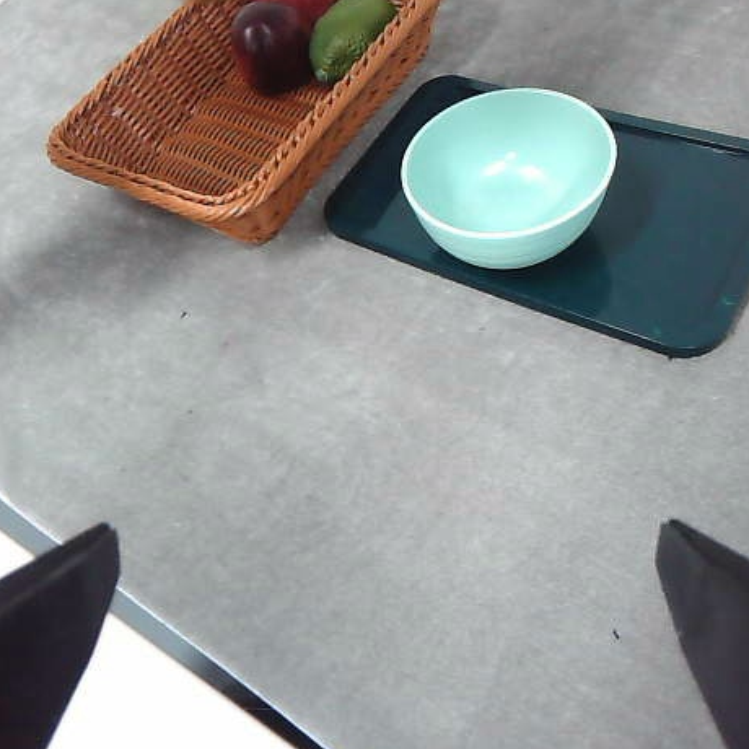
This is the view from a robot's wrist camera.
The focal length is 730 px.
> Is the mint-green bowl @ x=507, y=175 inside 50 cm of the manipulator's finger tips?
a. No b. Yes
b
